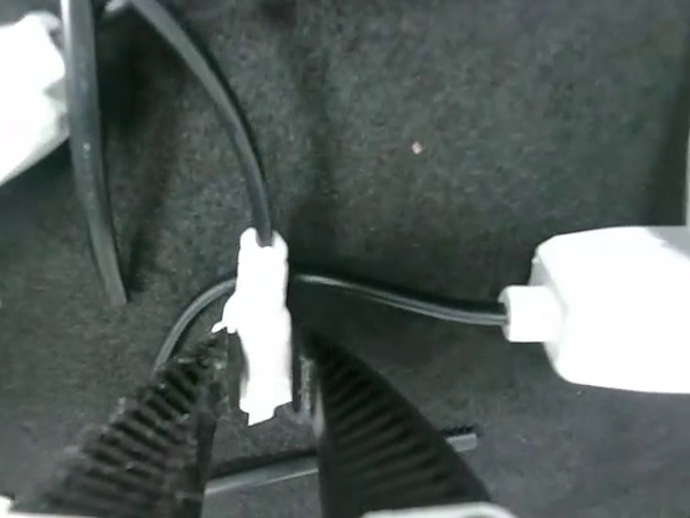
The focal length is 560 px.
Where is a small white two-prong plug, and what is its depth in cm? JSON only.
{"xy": [264, 319], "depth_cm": 11.5}
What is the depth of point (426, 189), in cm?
11.3
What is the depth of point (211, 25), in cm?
9.8
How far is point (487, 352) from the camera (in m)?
0.134
